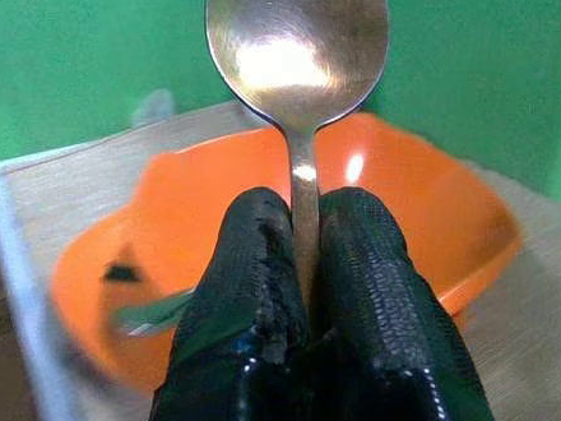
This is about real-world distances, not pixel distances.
Question: Give an estimate of the distance between the spot at pixel (426, 157) and the spot at pixel (288, 304). A rough figure will do. Write numbers in words.
Answer: twenty-six centimetres

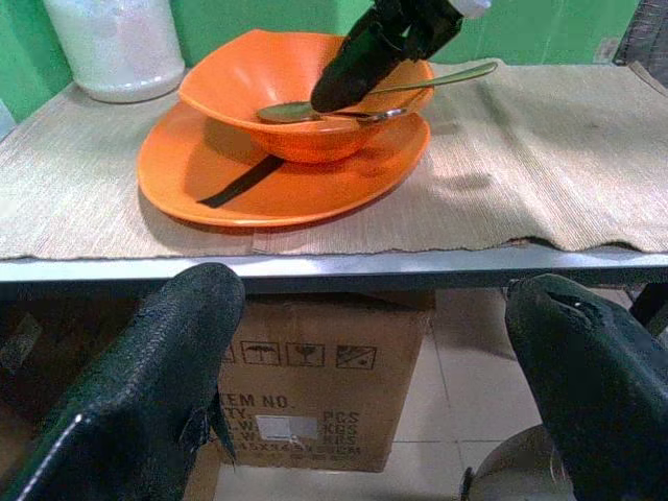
Question: Give an estimate of the distance between the spot at pixel (267, 402) and the spot at pixel (605, 70). A rough figure will do. Write numbers in words.
Answer: sixty centimetres

